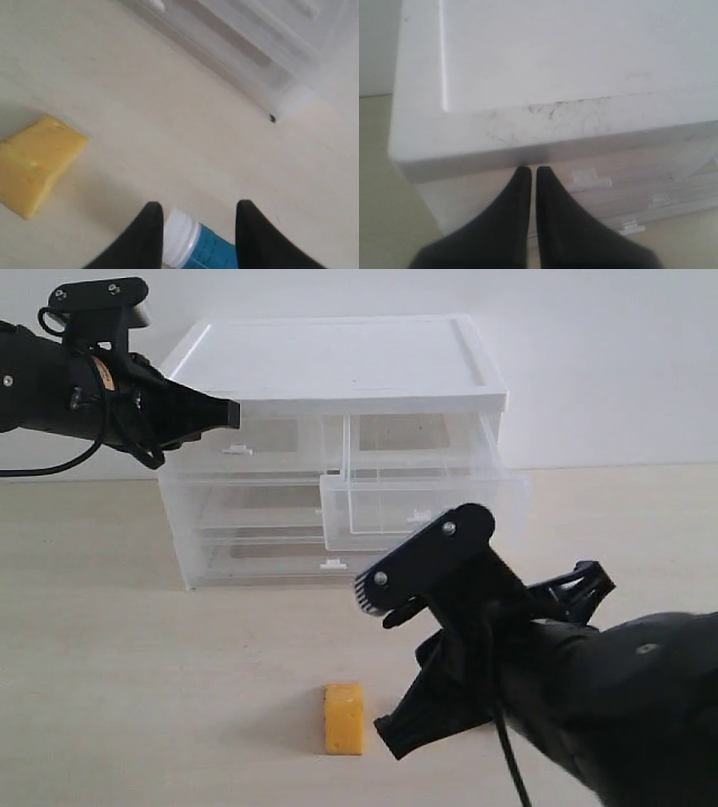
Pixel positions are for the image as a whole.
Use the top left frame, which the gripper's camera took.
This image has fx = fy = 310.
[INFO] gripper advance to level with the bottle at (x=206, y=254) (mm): 76
